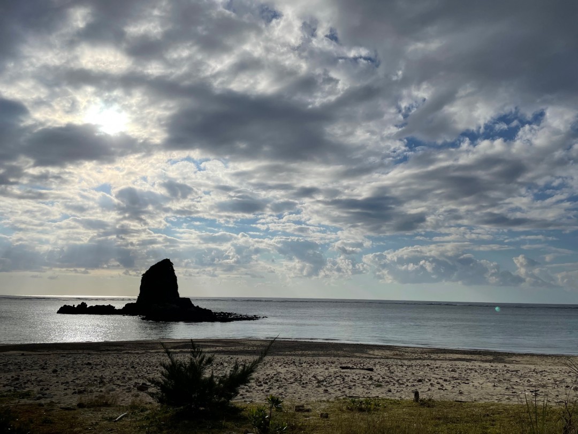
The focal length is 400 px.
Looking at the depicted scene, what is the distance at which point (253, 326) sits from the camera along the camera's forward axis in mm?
74250

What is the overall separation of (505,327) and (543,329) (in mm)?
6423

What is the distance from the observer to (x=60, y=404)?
1170cm

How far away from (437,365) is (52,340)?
40379 mm

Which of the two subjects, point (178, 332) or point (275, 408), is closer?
point (275, 408)

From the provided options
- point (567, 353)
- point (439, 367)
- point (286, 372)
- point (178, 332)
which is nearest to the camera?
point (286, 372)

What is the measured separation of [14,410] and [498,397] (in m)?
15.1

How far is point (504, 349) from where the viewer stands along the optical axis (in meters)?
40.8

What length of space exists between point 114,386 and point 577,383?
19.5 m

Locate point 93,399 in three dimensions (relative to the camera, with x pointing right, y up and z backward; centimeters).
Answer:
(-594, -555, -1223)

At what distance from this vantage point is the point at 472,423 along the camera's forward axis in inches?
393

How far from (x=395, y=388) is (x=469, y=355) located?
1894cm

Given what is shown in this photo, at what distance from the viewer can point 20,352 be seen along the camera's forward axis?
2884cm

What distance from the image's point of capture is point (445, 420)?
1012cm

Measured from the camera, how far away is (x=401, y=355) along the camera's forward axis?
1200 inches

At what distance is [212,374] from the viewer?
1049 cm

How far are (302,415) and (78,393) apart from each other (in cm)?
843

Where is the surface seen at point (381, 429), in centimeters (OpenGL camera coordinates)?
(195, -445, -845)

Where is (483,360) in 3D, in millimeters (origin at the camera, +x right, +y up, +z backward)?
(13666, -10057, -28312)

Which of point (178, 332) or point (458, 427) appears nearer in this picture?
point (458, 427)

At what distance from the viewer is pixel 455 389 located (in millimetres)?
16109

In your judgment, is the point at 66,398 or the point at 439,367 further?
the point at 439,367

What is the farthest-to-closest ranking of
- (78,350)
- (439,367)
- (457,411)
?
(78,350), (439,367), (457,411)
